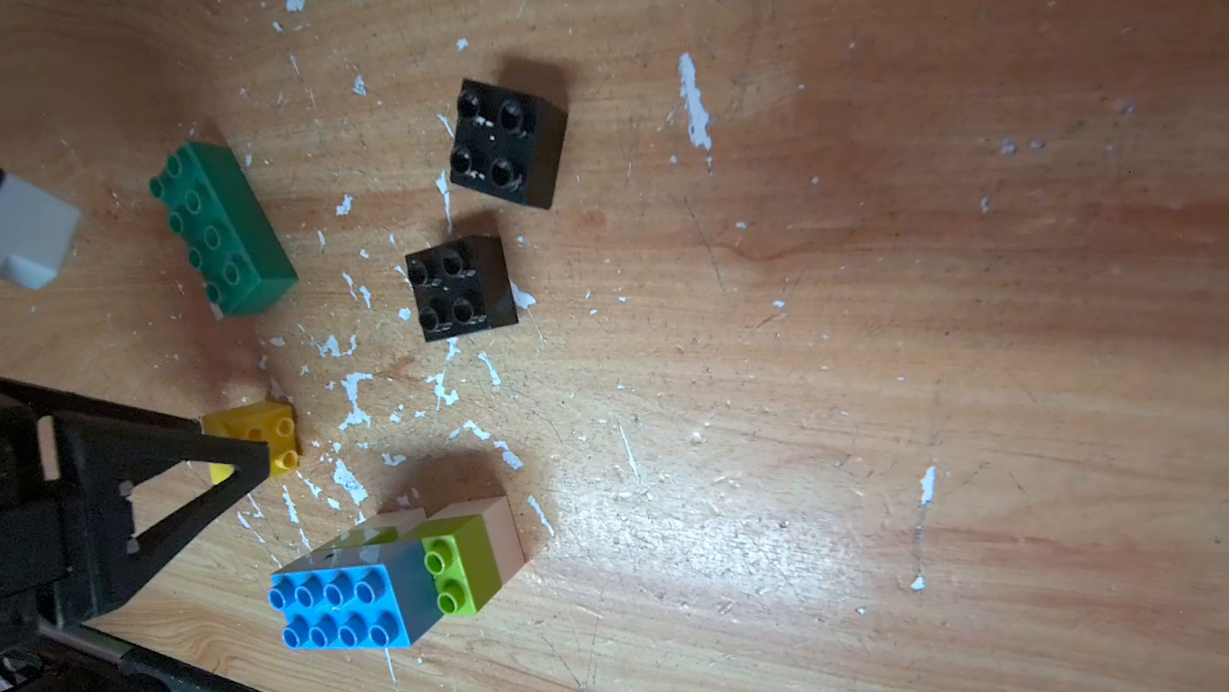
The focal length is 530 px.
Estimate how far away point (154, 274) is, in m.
0.286
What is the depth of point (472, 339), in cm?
22.6
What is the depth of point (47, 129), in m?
0.289
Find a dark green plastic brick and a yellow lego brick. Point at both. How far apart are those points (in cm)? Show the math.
Dark green plastic brick: at (216, 217), depth ≈ 23.5 cm
Yellow lego brick: at (253, 422), depth ≈ 25.8 cm
Difference across the image ≈ 8.4 cm
Depth difference = 25.8 - 23.5 = 2.3 cm
Total distance = √(difference across the image² + depth difference²) = √(8.4² + 2.3²) = 8.7 cm
